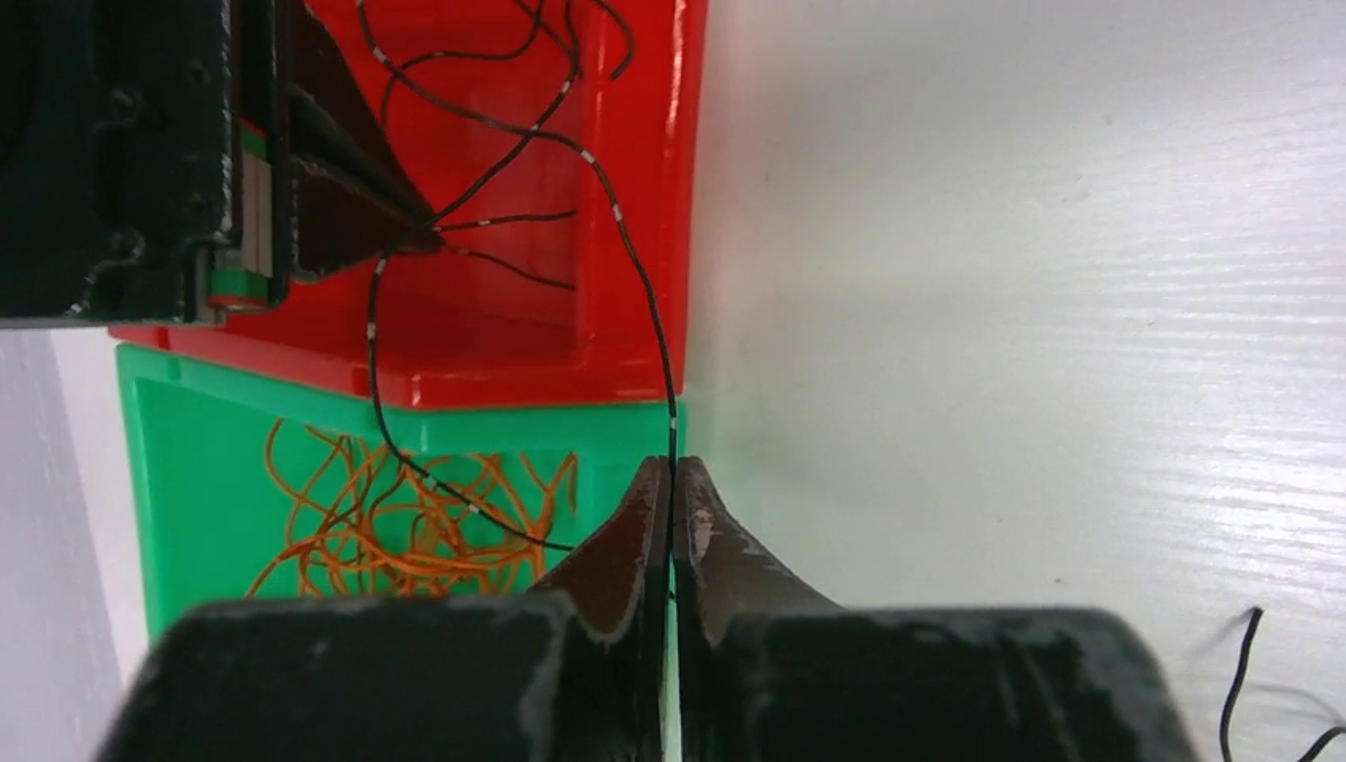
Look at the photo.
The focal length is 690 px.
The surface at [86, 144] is 5 in above the tabletop.
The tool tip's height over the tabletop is 2 in.
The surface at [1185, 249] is 0 in above the tabletop.
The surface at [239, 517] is 2 in above the tabletop.
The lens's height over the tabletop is 7 in.
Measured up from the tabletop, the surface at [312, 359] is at 3 in.
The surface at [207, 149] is 5 in above the tabletop.
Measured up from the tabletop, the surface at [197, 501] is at 3 in.
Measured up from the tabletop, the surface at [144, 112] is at 5 in.
